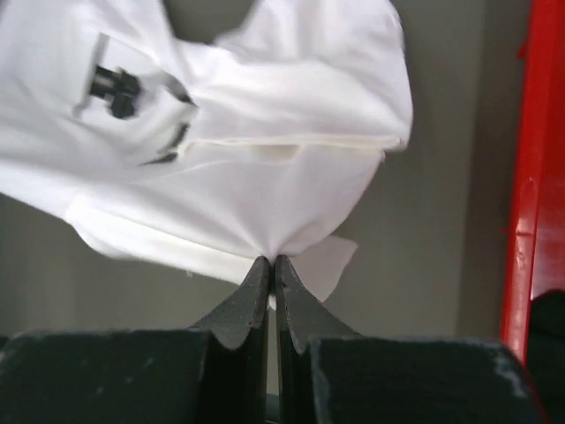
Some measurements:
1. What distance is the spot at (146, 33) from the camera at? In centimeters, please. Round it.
37
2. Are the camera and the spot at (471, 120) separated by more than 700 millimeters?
No.
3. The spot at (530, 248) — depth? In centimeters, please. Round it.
23
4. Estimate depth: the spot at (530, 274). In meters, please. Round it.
0.23
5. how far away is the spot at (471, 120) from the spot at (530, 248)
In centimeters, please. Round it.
13
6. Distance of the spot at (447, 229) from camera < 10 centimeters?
No.
